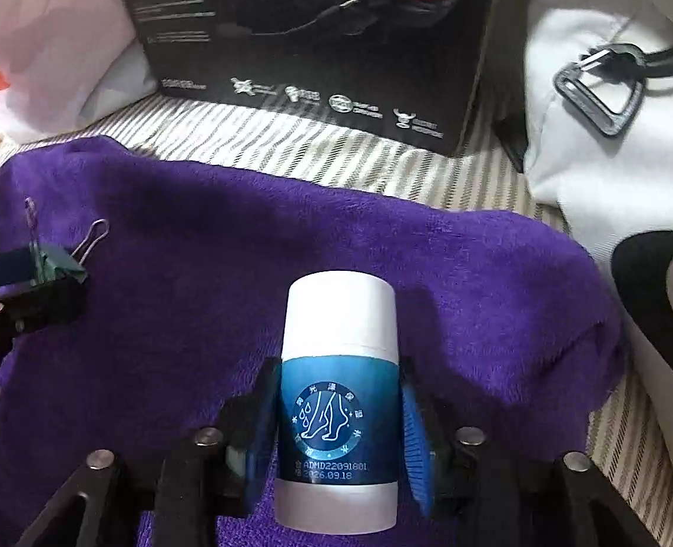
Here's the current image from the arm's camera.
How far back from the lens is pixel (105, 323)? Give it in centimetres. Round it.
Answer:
It's about 14 cm away.
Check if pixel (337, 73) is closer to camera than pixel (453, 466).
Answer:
no
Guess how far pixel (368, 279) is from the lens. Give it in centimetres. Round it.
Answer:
11 cm, roughly.
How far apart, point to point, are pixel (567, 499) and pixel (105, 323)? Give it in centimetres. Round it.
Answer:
Best guess: 18 cm.
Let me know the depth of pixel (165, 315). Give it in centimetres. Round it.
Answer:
Pixel (165, 315) sits about 14 cm away.
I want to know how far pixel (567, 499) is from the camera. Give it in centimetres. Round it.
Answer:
The camera is 5 cm from pixel (567, 499).
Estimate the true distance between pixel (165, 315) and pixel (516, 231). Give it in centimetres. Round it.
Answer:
Around 14 cm, point to point.
